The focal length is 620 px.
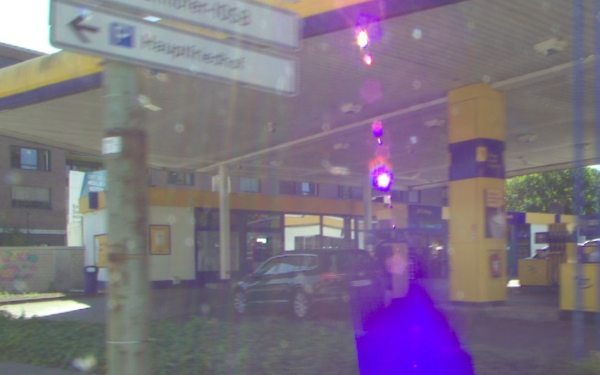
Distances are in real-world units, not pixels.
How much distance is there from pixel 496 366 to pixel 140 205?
336cm

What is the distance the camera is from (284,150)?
20.4 m

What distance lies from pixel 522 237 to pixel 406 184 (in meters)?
8.73

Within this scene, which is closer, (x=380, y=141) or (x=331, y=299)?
(x=331, y=299)

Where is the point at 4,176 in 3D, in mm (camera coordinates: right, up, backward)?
(-21754, 530, -50986)

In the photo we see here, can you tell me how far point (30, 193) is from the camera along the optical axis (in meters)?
52.2

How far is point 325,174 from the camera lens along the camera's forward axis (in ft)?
90.4

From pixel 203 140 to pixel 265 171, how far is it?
6883mm

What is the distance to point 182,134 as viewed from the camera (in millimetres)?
18915

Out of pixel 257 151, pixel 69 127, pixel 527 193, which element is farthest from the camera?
pixel 527 193

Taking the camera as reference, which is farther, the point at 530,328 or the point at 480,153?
the point at 480,153

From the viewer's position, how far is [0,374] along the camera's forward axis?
869 cm

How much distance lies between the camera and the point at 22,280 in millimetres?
26199

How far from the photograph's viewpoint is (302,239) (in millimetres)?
32179

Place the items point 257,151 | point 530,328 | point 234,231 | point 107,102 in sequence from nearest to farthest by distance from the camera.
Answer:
point 107,102
point 530,328
point 257,151
point 234,231

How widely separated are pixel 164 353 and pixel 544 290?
47.5 feet

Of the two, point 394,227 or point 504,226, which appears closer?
point 504,226

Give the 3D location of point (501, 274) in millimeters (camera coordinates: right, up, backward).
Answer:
(4275, -1743, -12683)

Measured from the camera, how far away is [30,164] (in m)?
52.8

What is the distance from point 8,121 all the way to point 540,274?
15787 millimetres

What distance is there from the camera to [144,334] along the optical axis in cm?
501

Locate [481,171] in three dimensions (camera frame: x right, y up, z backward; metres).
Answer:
(3.77, 0.34, -12.65)

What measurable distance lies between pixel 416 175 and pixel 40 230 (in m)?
35.8
